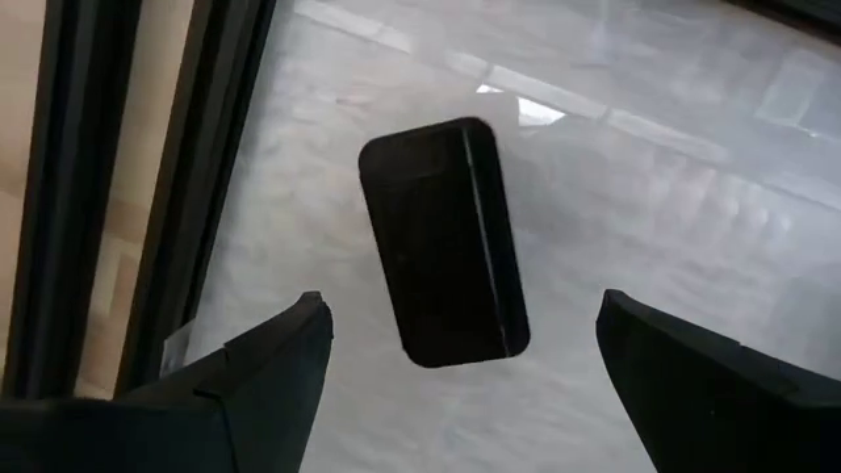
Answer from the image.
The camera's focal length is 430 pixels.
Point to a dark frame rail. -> (79, 197)
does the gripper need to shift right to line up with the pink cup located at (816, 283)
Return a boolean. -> No pink cup in view.
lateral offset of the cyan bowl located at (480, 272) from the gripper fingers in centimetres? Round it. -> Cyan bowl not found.
